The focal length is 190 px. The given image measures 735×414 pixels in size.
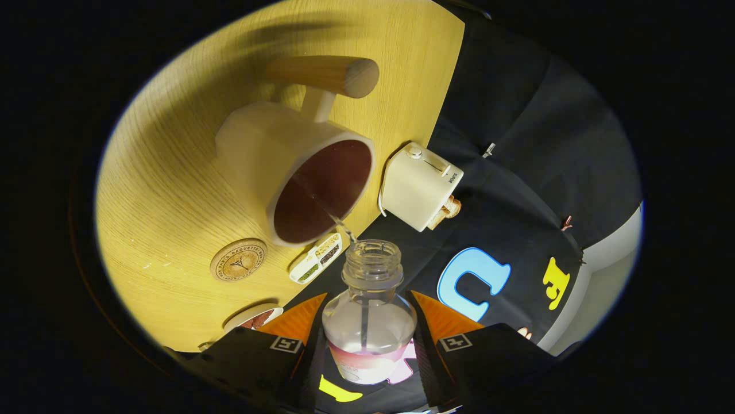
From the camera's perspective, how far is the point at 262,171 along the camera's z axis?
56mm

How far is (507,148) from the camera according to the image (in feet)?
2.442

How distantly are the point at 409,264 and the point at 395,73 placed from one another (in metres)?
0.613

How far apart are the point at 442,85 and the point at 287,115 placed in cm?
49.6

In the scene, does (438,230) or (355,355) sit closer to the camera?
(355,355)

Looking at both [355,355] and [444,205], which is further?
[444,205]

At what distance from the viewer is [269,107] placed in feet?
0.251

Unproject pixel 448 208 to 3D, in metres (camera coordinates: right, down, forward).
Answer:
(0.192, -0.018, 0.449)

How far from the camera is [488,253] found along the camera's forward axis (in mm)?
654

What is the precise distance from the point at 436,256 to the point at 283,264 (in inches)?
20.46

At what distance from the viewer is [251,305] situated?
0.273 meters

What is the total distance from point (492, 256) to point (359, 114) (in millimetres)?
756

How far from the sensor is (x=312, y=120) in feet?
0.216

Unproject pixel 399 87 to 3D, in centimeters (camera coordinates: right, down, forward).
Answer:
(4.5, -23.6, 23.4)

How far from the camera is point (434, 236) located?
26.63 inches

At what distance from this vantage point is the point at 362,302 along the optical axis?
94 mm

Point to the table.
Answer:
(167,189)

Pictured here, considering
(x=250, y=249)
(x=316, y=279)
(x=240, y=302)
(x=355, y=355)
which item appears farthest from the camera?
(x=316, y=279)
